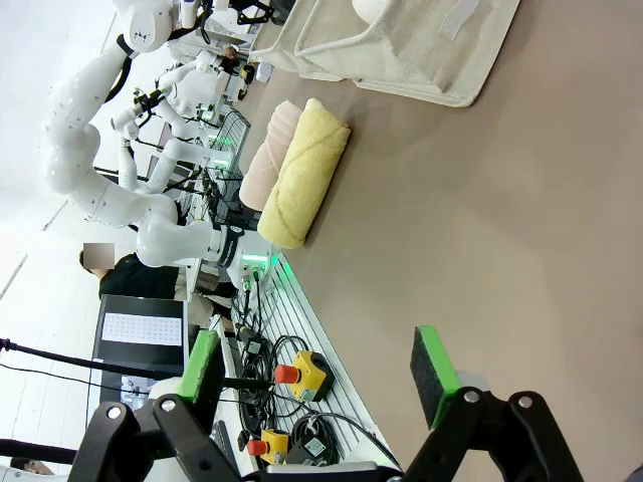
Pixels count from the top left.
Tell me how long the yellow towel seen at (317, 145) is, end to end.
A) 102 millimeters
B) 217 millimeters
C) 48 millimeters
B
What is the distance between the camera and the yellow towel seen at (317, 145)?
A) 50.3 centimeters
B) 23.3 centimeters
A
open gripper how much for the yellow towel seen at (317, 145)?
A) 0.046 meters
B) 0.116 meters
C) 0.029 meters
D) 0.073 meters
D
